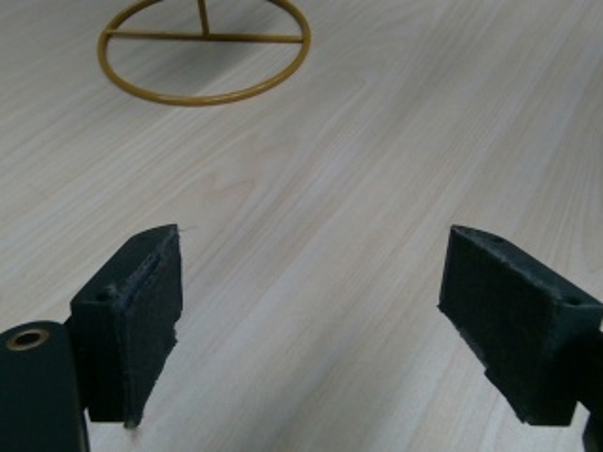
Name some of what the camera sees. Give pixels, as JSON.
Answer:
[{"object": "ring stand", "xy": [202, 51]}]

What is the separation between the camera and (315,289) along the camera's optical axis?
196mm

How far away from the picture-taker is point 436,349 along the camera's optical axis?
182 mm

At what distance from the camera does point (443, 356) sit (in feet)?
0.592

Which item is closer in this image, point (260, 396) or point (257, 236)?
point (260, 396)

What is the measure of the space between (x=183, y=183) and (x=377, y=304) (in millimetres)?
125

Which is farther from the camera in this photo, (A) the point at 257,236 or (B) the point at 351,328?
(A) the point at 257,236

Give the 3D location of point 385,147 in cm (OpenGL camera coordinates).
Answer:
(5.0, 4.7, -25.2)

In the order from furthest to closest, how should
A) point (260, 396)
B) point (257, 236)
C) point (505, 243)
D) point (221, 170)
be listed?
point (221, 170) → point (257, 236) → point (260, 396) → point (505, 243)

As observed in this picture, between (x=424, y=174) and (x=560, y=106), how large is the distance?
118mm

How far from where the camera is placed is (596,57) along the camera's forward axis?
313 mm

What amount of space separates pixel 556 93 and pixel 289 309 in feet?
0.793

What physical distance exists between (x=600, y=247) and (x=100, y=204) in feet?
0.865

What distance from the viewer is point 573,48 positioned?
1.050ft

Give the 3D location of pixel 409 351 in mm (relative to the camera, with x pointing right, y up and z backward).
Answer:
(47, -55, -181)

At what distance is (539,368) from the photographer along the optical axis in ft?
0.247

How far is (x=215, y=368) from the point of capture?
17.3 centimetres

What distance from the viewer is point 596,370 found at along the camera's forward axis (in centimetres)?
7.2
